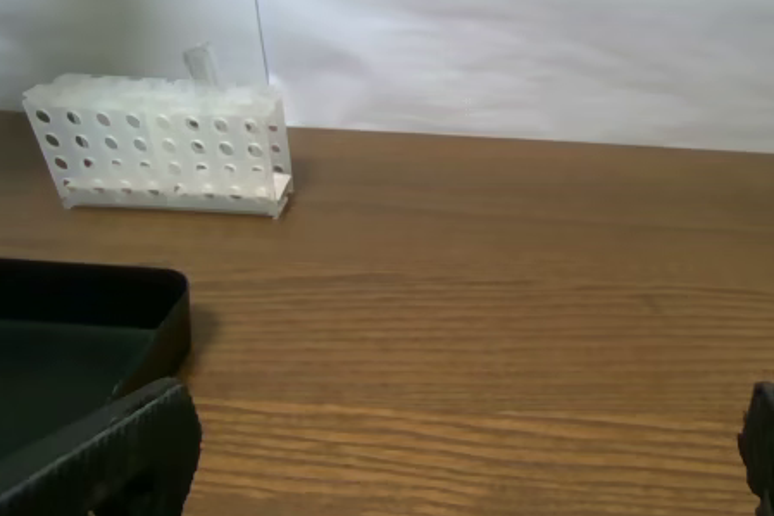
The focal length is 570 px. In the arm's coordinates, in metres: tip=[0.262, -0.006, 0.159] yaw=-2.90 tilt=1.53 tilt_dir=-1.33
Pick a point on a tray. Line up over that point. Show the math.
Tray: at (38, 358)
Going straight down, the gripper lands: below the image
Error right in the image: about -0.243 m
Error up in the image: about 0.168 m
Image right, in the arm's axes = (cos(yaw), sin(yaw)) = (cos(-2.90), sin(-2.90)) = (-0.971, -0.239)
Image up, in the arm's axes = (-sin(yaw), cos(yaw)) = (0.239, -0.971)
Move = error right * image right + error up * image up = -0.243 * (-0.971, -0.239) + 0.168 * (0.239, -0.971) = (0.276, -0.105) m
Goal = tip + move = (0.262, -0.006) + (0.276, -0.105) = (0.538, -0.111) m
Length of the move = sqrt(0.276^2 + (-0.105)^2) = 0.295 m
Lined up to begin with (within 0.02 m)? 0.295 >= 0.02, so no
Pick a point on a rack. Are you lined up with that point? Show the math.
Rack: at (161, 145)
Going straight down, the gripper lands: below the image
Error right in the image: about -0.241 m
Error up in the image: about 0.338 m
Image right, in the arm's axes = (cos(yaw), sin(yaw)) = (cos(-2.90), sin(-2.90)) = (-0.971, -0.239)
Image up, in the arm's axes = (-sin(yaw), cos(yaw)) = (0.239, -0.971)
Move = error right * image right + error up * image up = -0.241 * (-0.971, -0.239) + 0.338 * (0.239, -0.971) = (0.315, -0.271) m
Goal = tip + move = (0.262, -0.006) + (0.315, -0.271) = (0.577, -0.277) m
Length of the move = sqrt(0.315^2 + (-0.271)^2) = 0.416 m
Lined up (within 0.02 m)? 0.416 >= 0.02, so no
